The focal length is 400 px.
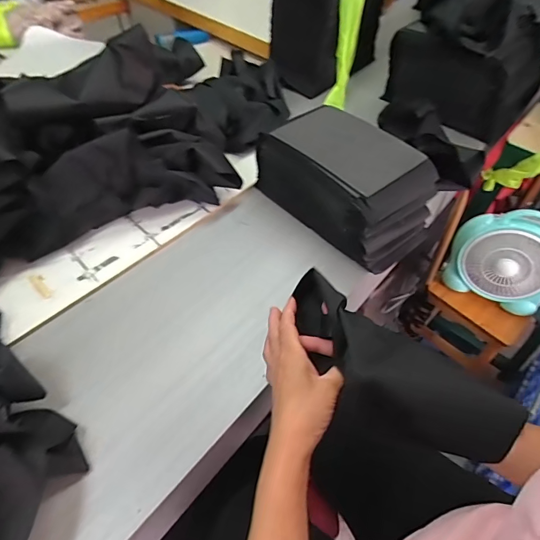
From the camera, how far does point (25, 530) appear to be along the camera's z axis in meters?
0.372

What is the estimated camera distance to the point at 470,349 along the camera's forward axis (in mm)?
1278

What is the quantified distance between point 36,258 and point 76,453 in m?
0.327

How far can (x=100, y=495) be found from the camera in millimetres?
448

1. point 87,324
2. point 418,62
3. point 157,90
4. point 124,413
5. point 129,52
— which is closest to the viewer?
point 124,413

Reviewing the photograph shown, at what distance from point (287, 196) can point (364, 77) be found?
504mm

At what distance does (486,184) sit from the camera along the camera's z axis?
0.957 m

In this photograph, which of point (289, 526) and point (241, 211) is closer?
point (289, 526)

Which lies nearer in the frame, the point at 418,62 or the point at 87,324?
the point at 87,324

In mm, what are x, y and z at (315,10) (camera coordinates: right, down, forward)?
(105, -602, 919)

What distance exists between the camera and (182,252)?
0.672 meters

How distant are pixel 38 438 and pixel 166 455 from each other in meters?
0.149

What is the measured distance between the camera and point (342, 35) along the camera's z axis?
0.900 meters

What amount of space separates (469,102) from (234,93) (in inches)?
19.65

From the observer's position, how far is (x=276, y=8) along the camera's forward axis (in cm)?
87.3

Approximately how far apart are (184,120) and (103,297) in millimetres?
332

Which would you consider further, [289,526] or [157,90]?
[157,90]

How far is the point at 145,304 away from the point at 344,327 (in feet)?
1.135

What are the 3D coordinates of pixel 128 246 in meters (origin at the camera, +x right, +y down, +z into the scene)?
(-0.237, -0.039, 0.662)

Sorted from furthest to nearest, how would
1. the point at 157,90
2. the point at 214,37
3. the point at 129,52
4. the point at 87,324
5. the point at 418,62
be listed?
the point at 214,37 > the point at 418,62 > the point at 157,90 > the point at 129,52 > the point at 87,324

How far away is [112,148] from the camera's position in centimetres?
58.8

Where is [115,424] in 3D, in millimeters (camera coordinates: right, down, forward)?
(-198, 199, 509)

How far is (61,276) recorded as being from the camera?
62.0cm
